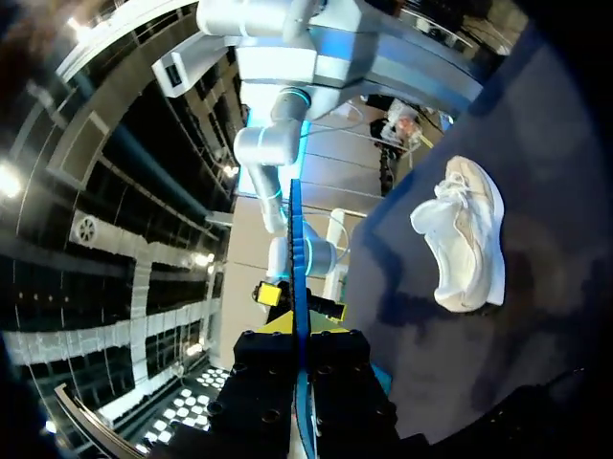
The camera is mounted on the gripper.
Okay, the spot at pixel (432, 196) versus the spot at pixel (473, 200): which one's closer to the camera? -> Comparing the spot at pixel (432, 196) with the spot at pixel (473, 200), the nearer to the camera is the spot at pixel (473, 200).
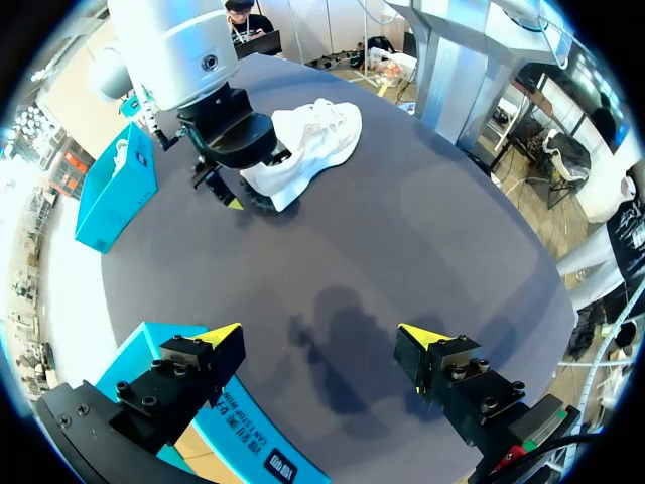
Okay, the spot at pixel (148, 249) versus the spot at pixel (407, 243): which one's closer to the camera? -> Comparing the spot at pixel (148, 249) with the spot at pixel (407, 243), the nearer to the camera is the spot at pixel (407, 243).
